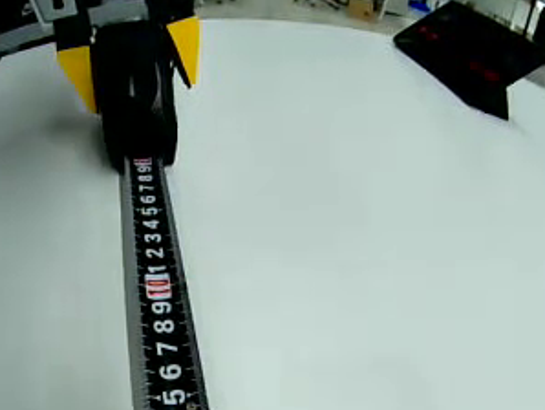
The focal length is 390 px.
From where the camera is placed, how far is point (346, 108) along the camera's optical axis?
1.091 feet

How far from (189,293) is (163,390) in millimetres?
52

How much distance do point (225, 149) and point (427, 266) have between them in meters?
0.147

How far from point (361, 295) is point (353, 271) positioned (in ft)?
0.049

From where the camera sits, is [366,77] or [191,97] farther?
[366,77]

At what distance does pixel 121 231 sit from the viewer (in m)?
0.192

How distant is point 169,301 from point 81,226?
7.7cm

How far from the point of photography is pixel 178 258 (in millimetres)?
174

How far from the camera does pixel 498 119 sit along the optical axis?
1.341 ft

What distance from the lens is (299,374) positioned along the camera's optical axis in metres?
0.144

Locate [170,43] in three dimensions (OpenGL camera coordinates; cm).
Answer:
(-6.0, 11.1, -23.6)

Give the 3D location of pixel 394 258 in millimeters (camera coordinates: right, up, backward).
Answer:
(66, -26, -201)

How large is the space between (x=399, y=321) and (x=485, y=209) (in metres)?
0.135

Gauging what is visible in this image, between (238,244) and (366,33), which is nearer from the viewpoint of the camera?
(238,244)

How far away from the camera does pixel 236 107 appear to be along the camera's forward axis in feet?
1.022

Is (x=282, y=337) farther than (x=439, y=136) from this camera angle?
No

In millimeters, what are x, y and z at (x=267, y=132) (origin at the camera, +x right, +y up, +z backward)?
(-2, 53, -282)

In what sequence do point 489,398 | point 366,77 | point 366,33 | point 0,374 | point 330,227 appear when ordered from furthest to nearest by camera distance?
point 366,33 → point 366,77 → point 330,227 → point 489,398 → point 0,374

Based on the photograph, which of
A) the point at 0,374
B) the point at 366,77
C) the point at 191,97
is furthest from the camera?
the point at 366,77

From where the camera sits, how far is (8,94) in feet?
1.107

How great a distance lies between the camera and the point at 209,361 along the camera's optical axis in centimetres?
14.3

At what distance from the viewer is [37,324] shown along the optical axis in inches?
5.61

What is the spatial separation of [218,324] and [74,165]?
6.12 inches
